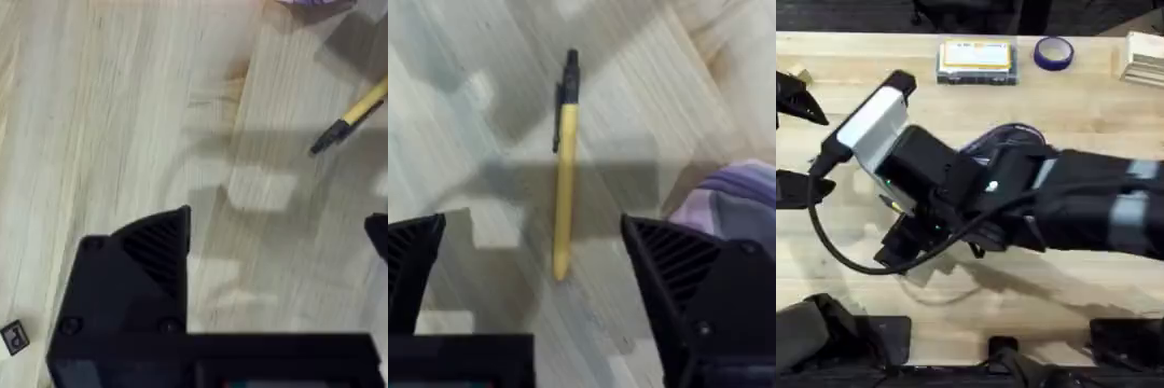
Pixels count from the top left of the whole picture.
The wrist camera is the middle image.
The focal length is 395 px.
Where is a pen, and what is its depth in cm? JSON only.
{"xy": [563, 162], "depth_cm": 25.2}
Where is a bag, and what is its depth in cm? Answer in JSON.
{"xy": [762, 225], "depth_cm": 19.0}
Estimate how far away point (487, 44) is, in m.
0.259
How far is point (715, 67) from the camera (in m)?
0.251
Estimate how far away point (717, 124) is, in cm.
25.2
